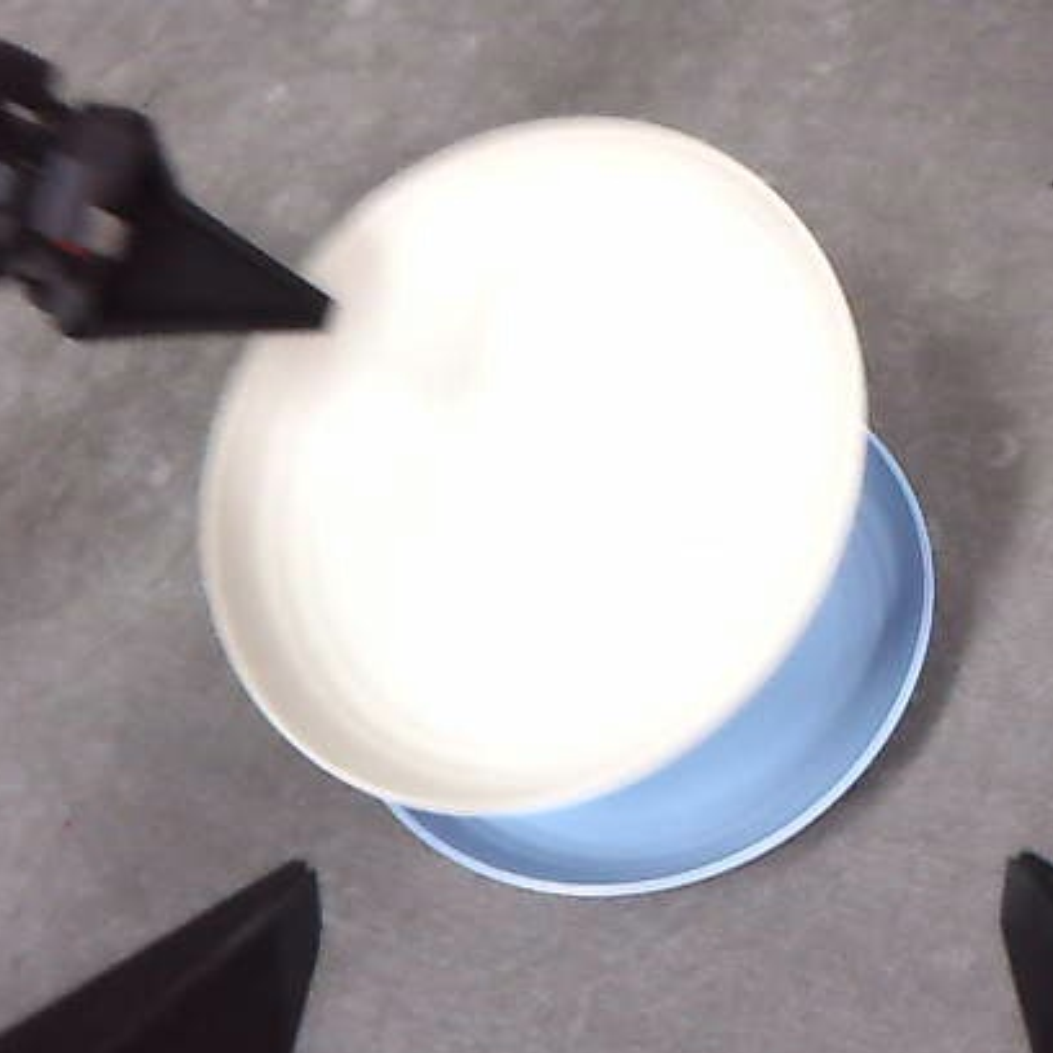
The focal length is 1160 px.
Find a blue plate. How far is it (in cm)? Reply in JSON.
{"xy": [809, 734], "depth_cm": 36.1}
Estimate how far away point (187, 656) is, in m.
0.435
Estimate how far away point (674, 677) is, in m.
0.314
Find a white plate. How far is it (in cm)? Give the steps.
Position in the image: (527, 514)
Opposite edges: (325, 768), (749, 177)
Size in pixels = √((749 - 325)² + (768 - 177)²) = 727 px
Actual size ≈ 19.8 cm
Distance = focal length · actual size / size in pixels = 1160 · 19.8 / 727 = 31.6 cm
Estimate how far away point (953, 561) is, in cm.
39.1
